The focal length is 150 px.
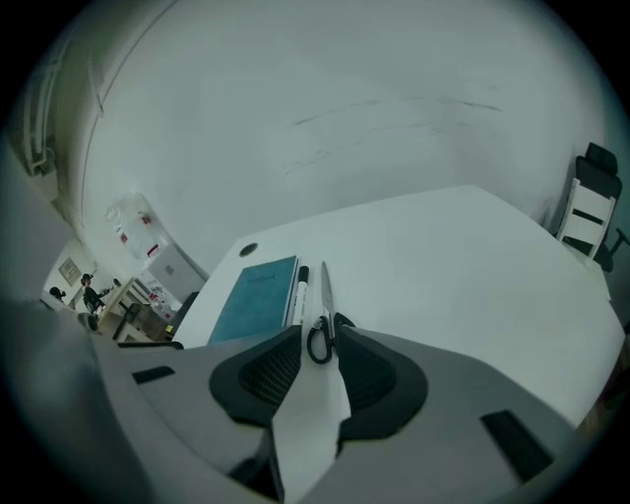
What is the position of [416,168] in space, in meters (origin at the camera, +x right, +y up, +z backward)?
(0.416, 0.353, -0.506)

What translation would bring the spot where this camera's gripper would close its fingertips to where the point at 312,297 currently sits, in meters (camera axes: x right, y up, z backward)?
(-0.001, -0.019, -0.128)

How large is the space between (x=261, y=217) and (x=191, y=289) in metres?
0.877

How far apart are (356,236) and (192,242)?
108.6 cm

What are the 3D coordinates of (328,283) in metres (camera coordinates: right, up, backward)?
(0.018, -0.052, -0.246)

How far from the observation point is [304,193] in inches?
24.43

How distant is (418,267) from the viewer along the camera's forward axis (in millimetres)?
210

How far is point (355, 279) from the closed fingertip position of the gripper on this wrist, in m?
0.147

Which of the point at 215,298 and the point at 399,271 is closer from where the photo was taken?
the point at 399,271

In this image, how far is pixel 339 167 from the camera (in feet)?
1.791

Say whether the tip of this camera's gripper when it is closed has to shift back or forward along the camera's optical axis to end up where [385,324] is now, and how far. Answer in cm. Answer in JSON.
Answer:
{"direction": "forward", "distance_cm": 5.9}

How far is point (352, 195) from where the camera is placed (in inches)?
23.83

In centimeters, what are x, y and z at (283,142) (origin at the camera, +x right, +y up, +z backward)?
(-13.1, 43.6, -49.9)

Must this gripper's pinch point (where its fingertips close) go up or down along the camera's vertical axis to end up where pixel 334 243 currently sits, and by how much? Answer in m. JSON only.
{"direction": "up", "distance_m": 0.074}

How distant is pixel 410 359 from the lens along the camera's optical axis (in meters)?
0.052

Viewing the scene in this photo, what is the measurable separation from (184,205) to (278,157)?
650 mm

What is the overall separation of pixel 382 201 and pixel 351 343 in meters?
0.436

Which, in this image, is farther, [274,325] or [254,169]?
[254,169]

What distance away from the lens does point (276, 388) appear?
2.78 inches

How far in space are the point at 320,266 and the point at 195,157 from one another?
802 millimetres

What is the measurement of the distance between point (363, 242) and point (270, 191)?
51.6 centimetres

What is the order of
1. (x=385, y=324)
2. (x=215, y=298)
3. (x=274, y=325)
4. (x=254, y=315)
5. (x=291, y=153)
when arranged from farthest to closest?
(x=291, y=153) → (x=215, y=298) → (x=254, y=315) → (x=274, y=325) → (x=385, y=324)

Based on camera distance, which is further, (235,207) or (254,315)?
(235,207)

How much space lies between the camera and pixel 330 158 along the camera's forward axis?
530mm

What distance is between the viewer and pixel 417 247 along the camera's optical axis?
0.240 meters

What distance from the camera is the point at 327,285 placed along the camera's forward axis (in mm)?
243

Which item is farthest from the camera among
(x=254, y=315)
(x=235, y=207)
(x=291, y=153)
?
(x=235, y=207)
